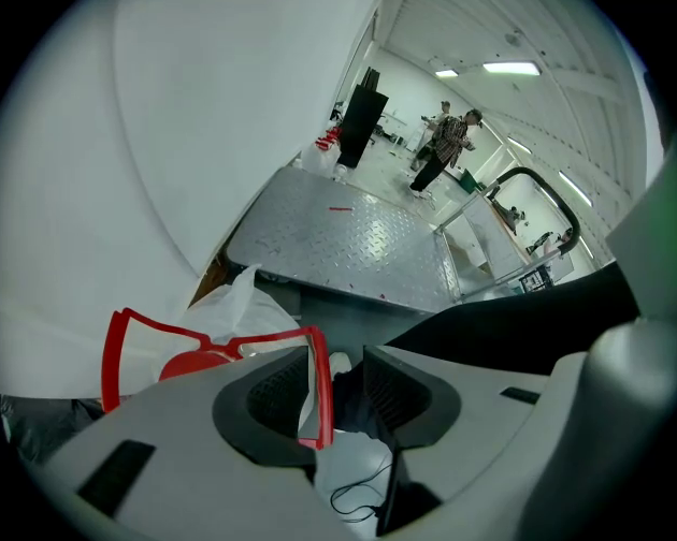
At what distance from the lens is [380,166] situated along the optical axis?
8.692 ft

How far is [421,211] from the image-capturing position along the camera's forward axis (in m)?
2.220

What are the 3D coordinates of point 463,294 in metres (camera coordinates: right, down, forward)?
(0.631, 0.123, 0.700)

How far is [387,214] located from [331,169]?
737 millimetres

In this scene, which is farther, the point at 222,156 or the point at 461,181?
the point at 461,181

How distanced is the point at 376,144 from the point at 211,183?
4.707 m

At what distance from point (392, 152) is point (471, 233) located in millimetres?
2903

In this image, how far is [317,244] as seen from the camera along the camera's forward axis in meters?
0.605

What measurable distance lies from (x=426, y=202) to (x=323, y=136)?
2.043 metres

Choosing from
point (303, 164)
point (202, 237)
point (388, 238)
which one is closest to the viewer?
point (202, 237)

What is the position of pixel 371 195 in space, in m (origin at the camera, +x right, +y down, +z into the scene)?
(0.196, -0.446, 0.908)

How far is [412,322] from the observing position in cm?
80.7

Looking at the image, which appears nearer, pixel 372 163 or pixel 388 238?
pixel 388 238

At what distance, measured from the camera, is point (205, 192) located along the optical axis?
341 millimetres

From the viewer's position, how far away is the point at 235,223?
555mm

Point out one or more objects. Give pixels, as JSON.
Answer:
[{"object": "red handle", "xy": [323, 395]}]

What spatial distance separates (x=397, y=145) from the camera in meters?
4.559

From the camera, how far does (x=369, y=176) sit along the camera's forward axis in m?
2.210
